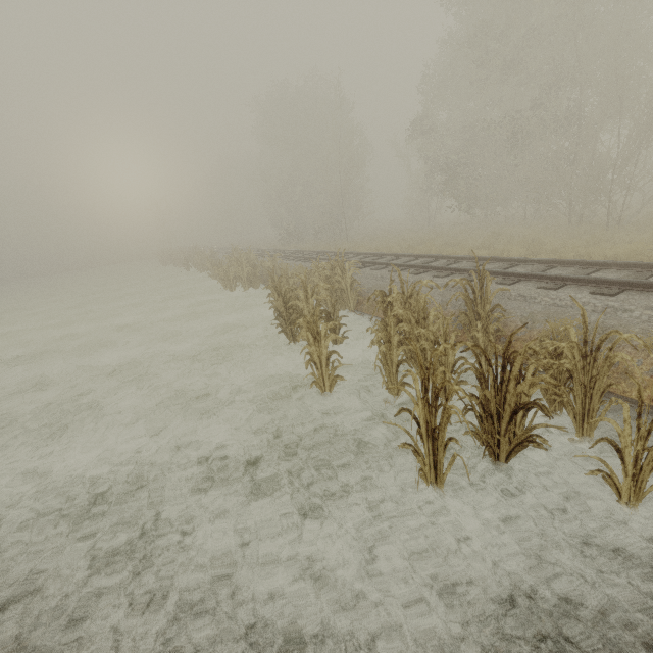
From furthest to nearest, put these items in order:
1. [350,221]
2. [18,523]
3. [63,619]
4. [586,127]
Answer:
[350,221]
[586,127]
[18,523]
[63,619]

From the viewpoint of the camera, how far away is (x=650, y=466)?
9.55ft

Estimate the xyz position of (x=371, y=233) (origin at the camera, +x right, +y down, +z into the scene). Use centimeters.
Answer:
(450, -926, 3238)

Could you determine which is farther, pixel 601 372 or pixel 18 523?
pixel 18 523

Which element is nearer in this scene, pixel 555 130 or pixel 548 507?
pixel 548 507

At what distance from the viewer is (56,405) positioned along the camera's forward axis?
7.31 meters

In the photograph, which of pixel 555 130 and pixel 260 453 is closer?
pixel 260 453

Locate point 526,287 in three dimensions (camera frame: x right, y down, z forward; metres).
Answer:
(4.57, -0.90, 7.44)

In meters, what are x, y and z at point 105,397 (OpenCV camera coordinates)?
(-4.98, 1.60, 7.36)

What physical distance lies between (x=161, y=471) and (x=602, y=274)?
9704mm

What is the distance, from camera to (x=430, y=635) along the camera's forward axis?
2.53 meters

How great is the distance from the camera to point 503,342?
6.22m

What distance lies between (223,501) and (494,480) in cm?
324

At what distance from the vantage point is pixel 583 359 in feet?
11.9

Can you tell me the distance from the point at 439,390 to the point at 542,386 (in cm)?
120

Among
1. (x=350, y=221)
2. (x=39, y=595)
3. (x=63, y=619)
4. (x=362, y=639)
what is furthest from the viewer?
(x=350, y=221)

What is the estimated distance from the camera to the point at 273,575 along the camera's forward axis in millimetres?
3119

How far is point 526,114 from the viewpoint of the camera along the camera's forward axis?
18.1m

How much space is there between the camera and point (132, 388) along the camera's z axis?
25.1 feet

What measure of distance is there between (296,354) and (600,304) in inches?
248
